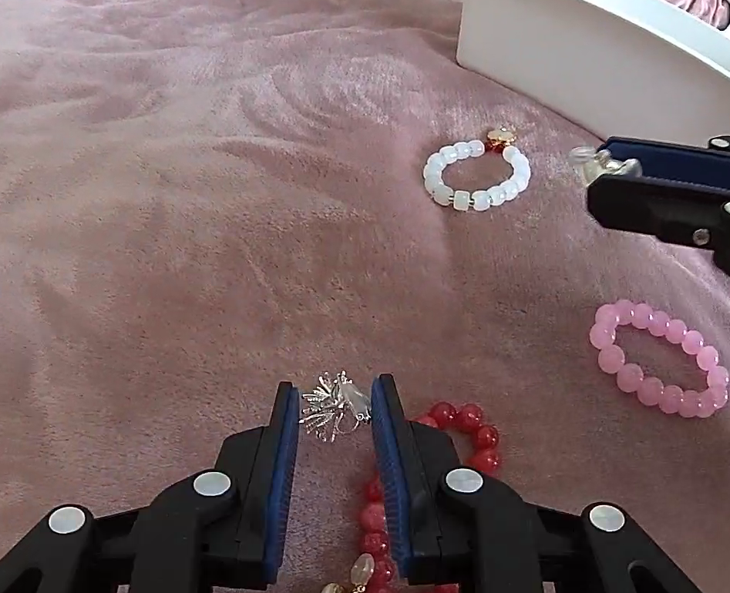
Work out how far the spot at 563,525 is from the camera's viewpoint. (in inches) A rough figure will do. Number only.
3
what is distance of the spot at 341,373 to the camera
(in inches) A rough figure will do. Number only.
7
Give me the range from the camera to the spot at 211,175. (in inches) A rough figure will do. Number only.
9
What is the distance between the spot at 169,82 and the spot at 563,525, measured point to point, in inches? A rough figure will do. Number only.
13
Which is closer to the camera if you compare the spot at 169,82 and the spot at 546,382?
spot at 546,382
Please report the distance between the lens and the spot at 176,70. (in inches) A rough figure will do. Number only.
12
